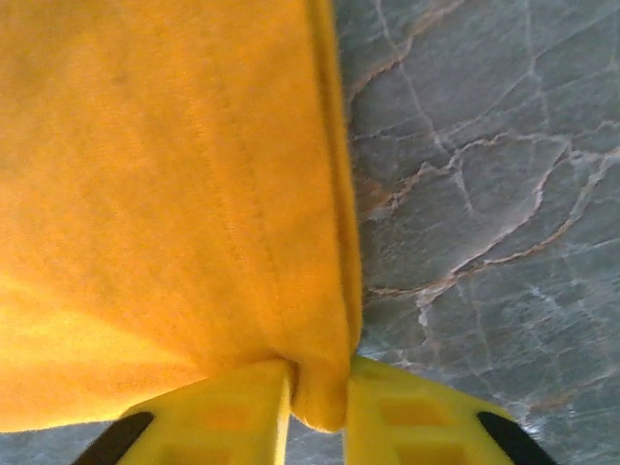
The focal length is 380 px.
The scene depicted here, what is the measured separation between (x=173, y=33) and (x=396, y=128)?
37 millimetres

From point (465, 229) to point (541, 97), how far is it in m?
0.025

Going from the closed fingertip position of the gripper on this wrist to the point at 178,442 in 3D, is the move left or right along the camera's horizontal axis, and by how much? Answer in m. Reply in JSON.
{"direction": "left", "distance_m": 0.021}

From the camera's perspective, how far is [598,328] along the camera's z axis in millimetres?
86

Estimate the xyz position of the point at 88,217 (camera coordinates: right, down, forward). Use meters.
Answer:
(-0.042, -0.002, 0.070)

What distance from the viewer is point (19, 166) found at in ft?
0.213

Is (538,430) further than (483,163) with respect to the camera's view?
Yes

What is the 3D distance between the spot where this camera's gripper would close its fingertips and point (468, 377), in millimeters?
38

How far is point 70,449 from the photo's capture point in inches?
4.24

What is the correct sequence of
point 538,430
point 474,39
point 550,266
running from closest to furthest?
point 474,39 < point 550,266 < point 538,430

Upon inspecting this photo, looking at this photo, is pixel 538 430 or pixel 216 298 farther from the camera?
pixel 538 430

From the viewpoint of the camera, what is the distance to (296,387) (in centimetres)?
8.8

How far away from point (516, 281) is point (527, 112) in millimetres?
35

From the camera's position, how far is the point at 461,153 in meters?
0.065

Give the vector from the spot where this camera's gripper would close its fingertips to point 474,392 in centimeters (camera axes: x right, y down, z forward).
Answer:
(4.1, 0.7, 0.4)

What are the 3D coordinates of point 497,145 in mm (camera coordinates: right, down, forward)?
(31, -14, 64)

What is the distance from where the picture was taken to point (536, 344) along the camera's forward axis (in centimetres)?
8.8

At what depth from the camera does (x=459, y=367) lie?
0.302ft

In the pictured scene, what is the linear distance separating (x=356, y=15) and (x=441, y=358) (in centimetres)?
7.6

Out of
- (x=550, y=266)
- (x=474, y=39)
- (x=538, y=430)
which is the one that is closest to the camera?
(x=474, y=39)

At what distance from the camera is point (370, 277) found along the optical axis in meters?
0.078

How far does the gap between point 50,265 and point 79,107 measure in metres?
0.034

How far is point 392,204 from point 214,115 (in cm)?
3.4

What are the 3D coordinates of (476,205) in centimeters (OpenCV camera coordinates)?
(3.0, -0.4, 7.0)

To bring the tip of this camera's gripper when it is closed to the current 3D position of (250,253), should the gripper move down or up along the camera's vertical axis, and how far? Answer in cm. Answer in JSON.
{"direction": "up", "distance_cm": 3.1}

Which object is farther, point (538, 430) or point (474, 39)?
point (538, 430)

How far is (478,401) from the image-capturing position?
6.7 centimetres
